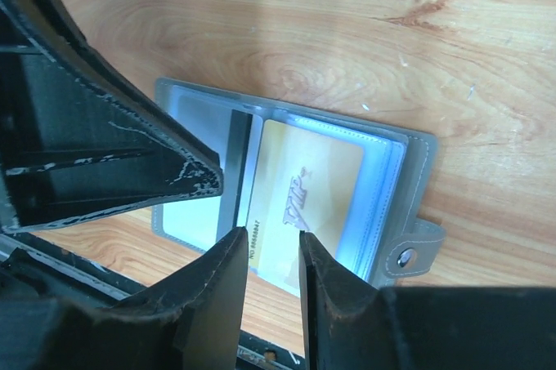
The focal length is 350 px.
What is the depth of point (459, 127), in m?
0.156
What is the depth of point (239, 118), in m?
0.184
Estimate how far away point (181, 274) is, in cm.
9.6
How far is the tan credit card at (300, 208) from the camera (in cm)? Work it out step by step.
Physical size: about 5.3 cm
Edge pixels: (251, 195), (345, 220)
Size in the image = sqrt((345 - 251)^2 + (220 - 195)^2) = 97 px
Depth = focal length * physical size / size in the image = 350 * 5.3 / 97 = 19.1 cm
